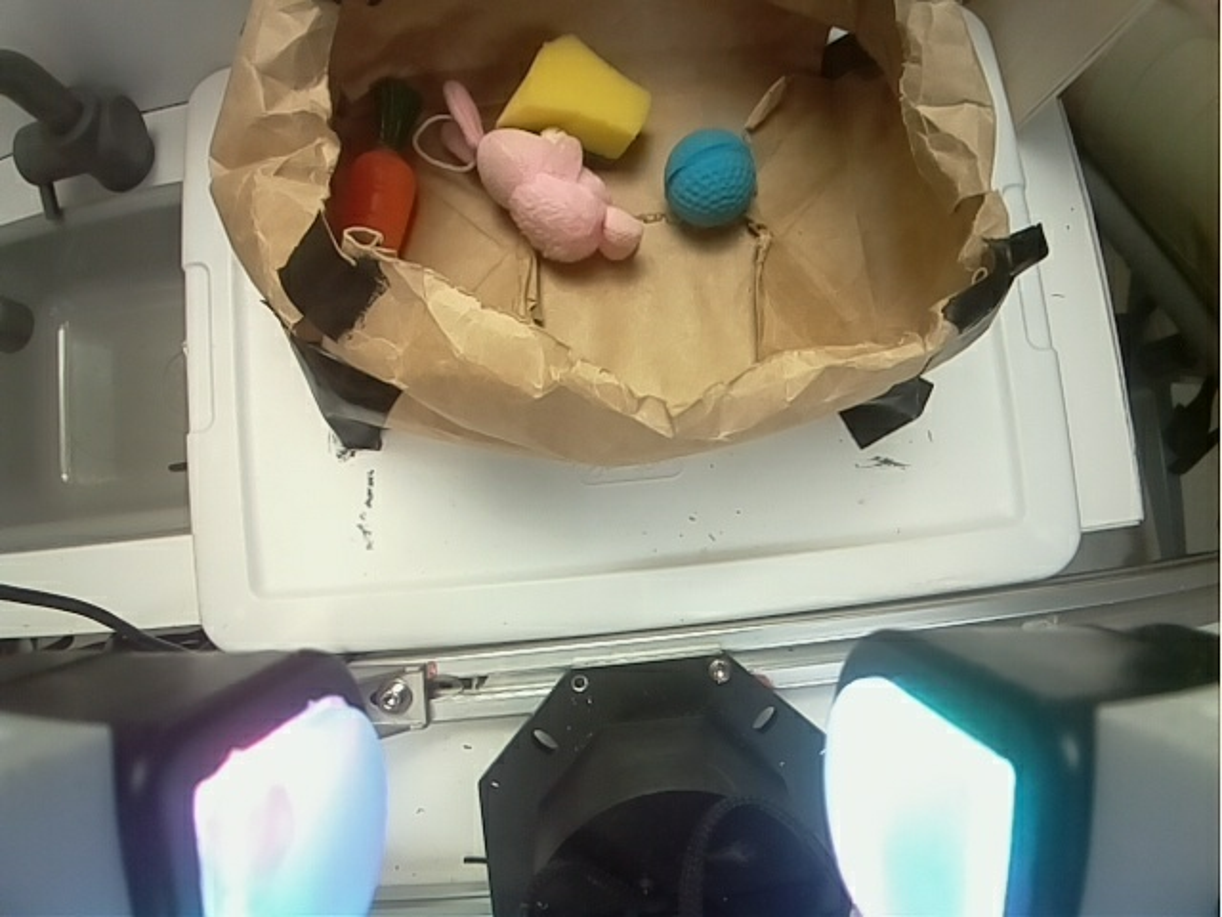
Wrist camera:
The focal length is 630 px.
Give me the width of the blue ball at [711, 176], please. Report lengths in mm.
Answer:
about 38 mm
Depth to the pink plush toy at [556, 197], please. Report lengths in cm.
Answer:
about 25.4 cm
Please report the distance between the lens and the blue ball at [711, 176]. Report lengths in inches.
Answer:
about 10.2 in
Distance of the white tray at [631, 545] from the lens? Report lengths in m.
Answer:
about 0.282 m
